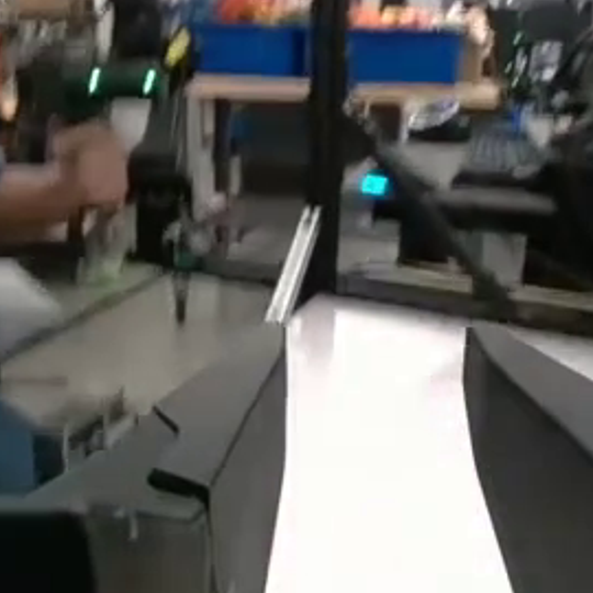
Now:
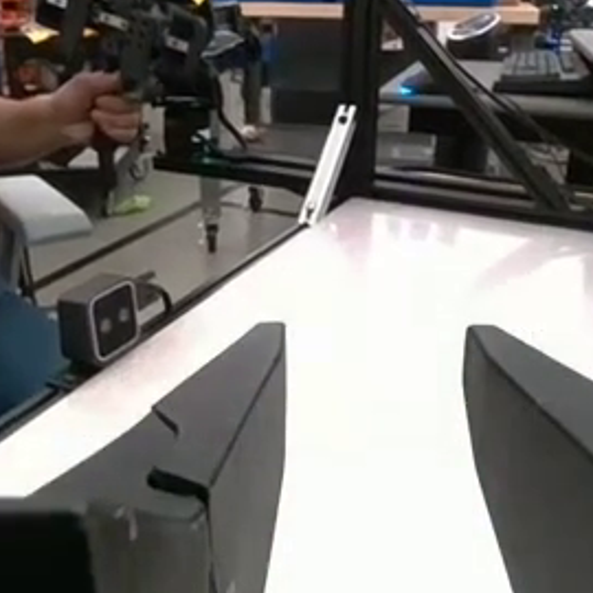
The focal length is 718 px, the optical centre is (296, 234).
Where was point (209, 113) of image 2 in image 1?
[179, 208]
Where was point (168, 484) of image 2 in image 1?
on the gripper
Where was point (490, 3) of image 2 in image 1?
[453, 81]
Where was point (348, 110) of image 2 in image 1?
[313, 212]
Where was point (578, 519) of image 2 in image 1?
on the gripper
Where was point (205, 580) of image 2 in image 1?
on the gripper
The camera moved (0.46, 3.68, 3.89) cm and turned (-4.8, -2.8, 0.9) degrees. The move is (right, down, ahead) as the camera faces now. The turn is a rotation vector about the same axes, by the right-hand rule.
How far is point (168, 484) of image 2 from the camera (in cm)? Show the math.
In image 1: it moves with the camera, so can't triangulate
Depth by eye ≈ 6.1 cm
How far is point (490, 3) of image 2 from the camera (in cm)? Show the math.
In image 1: (453, 81)
Lens distortion: small
Without the rotation = (453, 81) rotated by (4.8, 2.8, -0.9) degrees = (491, 12)
Disparity in y = 12 - 3 = 9 px, too small to triangulate
Depth by eye ≈ 211.1 cm
